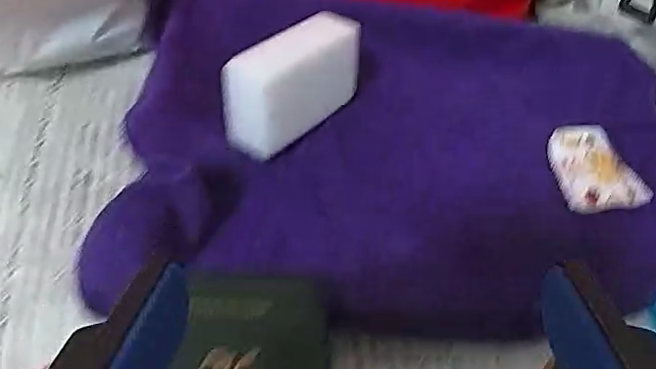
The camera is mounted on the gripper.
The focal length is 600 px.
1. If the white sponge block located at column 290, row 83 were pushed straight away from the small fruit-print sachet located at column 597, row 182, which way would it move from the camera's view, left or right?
left
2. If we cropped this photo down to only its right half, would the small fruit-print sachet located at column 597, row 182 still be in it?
yes
